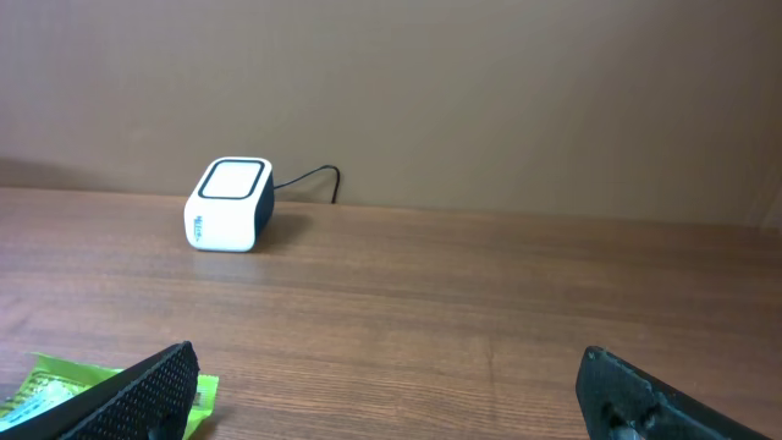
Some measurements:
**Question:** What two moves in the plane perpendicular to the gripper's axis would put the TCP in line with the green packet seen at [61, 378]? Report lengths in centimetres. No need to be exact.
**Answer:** left: 23 centimetres; down: 15 centimetres

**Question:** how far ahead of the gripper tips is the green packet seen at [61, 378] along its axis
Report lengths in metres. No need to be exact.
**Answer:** 0.13 metres

